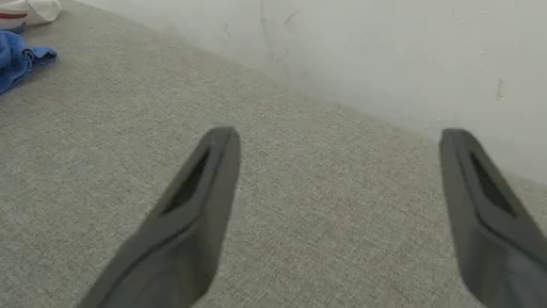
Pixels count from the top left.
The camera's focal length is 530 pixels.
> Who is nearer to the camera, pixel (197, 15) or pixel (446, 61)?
Pixel (446, 61)
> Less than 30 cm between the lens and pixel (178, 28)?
Nope
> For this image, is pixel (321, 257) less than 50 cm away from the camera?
Yep
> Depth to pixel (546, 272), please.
Approx. 7.3 cm
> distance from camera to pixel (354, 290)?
Approx. 25.1 cm
